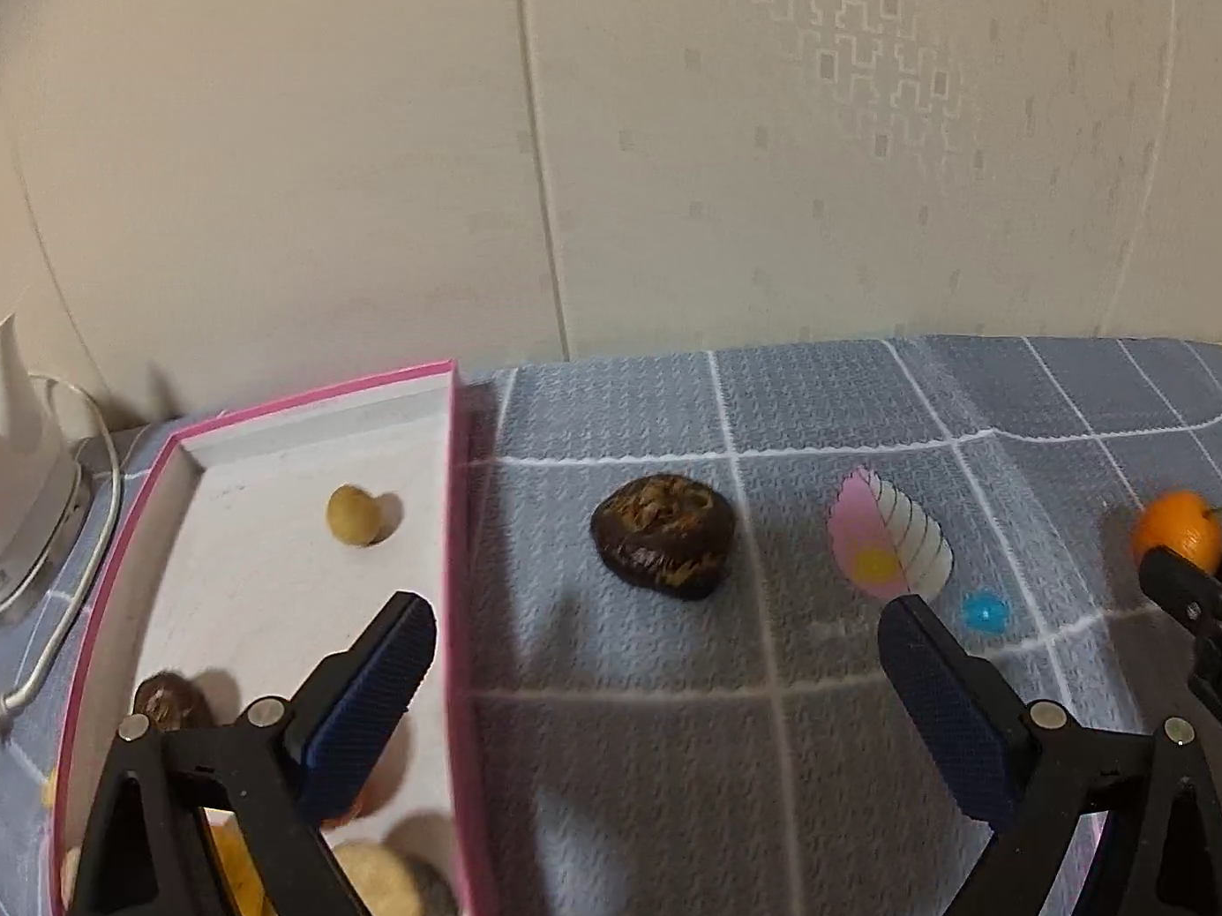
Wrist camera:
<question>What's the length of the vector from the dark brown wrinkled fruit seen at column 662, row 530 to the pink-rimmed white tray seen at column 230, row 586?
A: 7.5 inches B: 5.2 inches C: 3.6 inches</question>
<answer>A</answer>
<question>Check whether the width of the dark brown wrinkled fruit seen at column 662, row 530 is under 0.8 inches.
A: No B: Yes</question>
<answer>A</answer>
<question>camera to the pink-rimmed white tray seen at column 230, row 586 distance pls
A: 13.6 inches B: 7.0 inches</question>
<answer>B</answer>
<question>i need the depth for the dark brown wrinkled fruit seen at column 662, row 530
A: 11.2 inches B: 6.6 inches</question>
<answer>B</answer>
